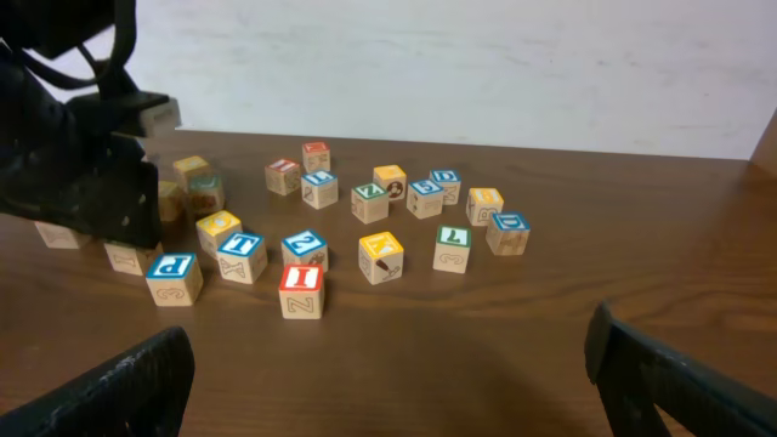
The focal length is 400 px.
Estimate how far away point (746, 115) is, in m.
0.57
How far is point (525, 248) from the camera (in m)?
0.39
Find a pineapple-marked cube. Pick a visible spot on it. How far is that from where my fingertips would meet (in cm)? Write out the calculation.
Where the fingertips would meet: pixel (383, 361), depth ≈ 9.5 cm
Pineapple-marked cube: pixel (319, 182), depth ≈ 42.5 cm
Ahead = object depth - fingertip depth = 42.5 - 9.5 = 33.0 cm
Right of the fingertips ≈ -6.9 cm
Down from the fingertips ≈ -7.1 cm
Distance = √(ahead² + right² + down²) = √(33.0² + (-6.9)² + (-7.1)²) = 34.5 cm
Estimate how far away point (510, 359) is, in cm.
28.2
